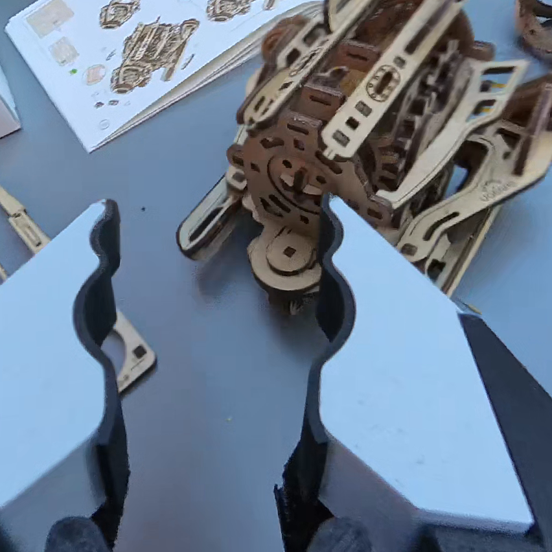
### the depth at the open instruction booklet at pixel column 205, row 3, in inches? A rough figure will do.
Around 11 in.

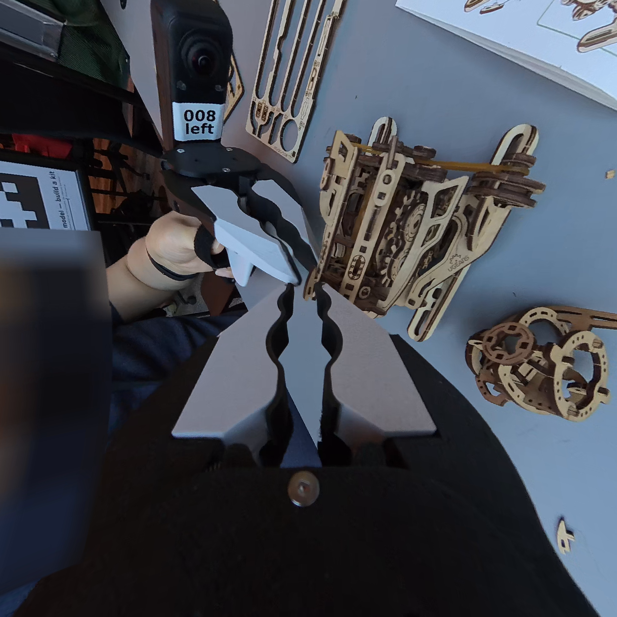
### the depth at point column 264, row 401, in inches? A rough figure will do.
Around 3 in.

